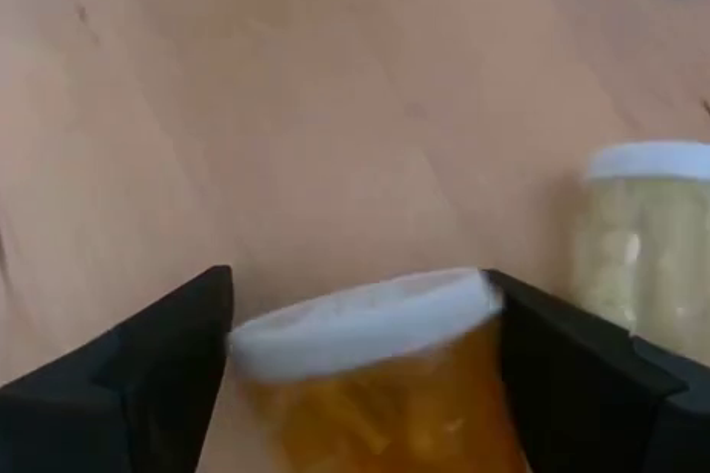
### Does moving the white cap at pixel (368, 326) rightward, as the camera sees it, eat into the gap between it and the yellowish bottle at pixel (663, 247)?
yes

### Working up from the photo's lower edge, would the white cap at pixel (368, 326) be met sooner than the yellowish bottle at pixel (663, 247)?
yes

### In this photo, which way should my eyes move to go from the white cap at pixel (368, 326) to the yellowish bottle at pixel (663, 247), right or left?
right

